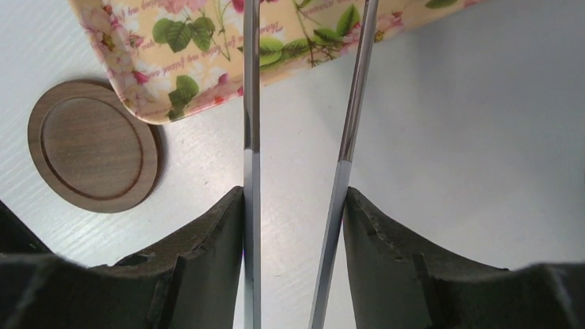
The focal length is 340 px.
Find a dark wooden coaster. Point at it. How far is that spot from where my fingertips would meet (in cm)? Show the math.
Where the fingertips would meet: at (295, 193), depth ≈ 14.9 cm
Dark wooden coaster: at (92, 145), depth ≈ 21.8 cm
Ahead = object depth - fingertip depth = 21.8 - 14.9 = 6.9 cm
Right of the fingertips ≈ -13.1 cm
Down from the fingertips ≈ -2.2 cm
Distance = sqrt(ahead^2 + right^2 + down^2) = sqrt(6.9^2 + (-13.1)^2 + (-2.2)^2) = 15.0 cm
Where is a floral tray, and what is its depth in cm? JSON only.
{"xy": [160, 11], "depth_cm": 19.3}
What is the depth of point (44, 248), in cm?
25.5
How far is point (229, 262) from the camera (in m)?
0.104
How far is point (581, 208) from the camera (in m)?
0.210
